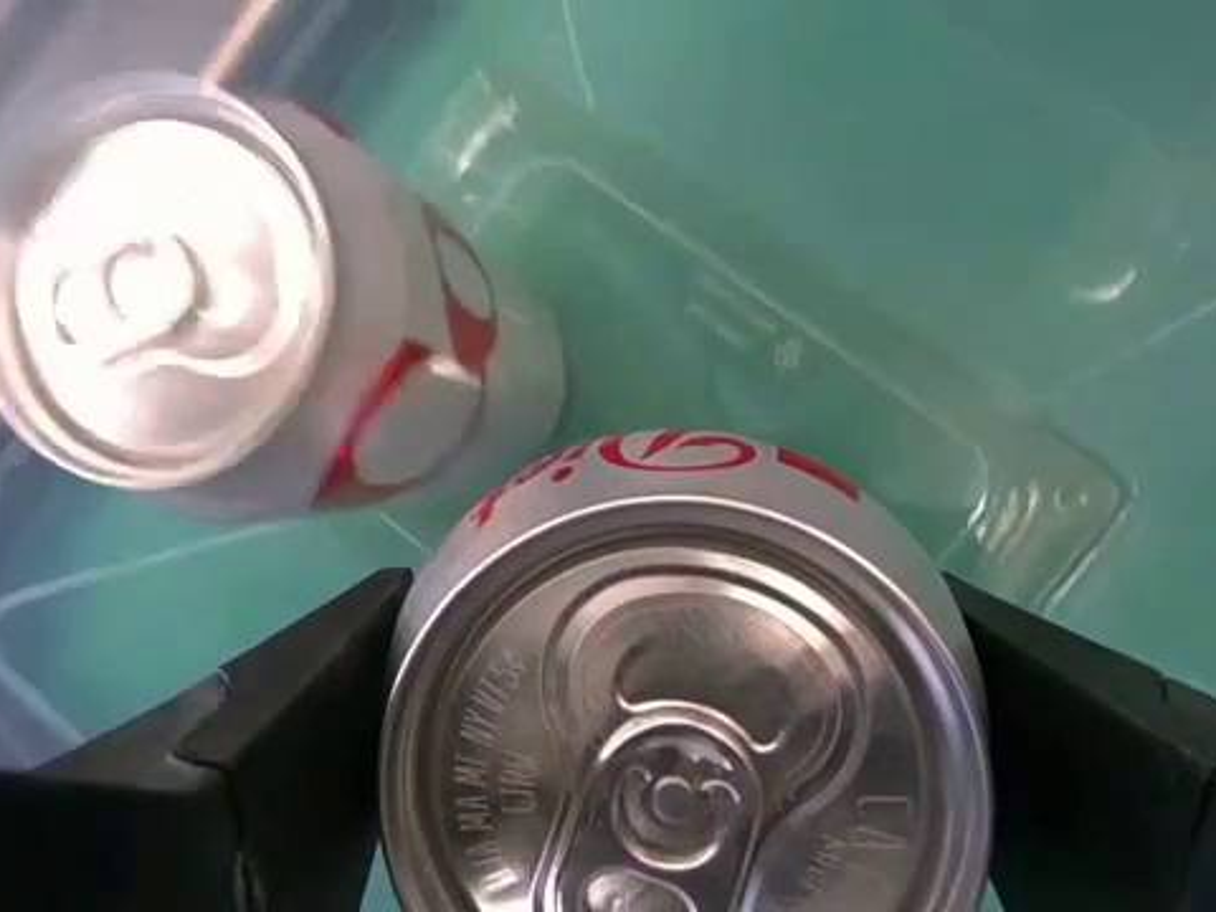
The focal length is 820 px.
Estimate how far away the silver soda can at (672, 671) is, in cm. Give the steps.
Real size ~ 5.7 cm
Endpoints: (388, 671), (979, 671)
Size in the image = 979 - 388 = 591 px
Depth = focal length * real size / size in the image = 820 * 5.7 / 591 = 7.9 cm
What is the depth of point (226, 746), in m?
0.061
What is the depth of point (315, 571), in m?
0.235
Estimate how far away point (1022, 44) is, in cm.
19.3
